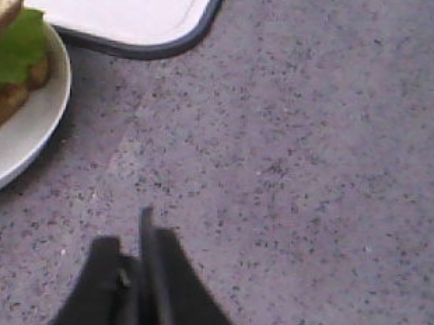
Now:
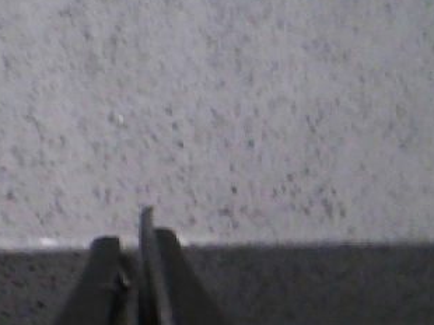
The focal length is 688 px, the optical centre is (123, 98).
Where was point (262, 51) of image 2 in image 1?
out of view
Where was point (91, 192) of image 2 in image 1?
out of view
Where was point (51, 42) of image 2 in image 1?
[261, 205]
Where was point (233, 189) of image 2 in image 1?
out of view
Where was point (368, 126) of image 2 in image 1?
out of view
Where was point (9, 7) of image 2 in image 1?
[229, 143]
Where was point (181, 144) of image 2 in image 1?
out of view
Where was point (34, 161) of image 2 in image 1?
out of view
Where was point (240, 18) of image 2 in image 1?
out of view
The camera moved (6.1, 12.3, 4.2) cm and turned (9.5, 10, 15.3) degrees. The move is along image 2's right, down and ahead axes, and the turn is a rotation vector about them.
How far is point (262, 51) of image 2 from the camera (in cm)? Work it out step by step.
Match in image 1: out of view, so can't triangulate
Estimated depth: about 28.2 cm
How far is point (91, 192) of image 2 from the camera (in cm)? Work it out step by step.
Match in image 1: out of view, so can't triangulate
Estimated depth: about 22.1 cm
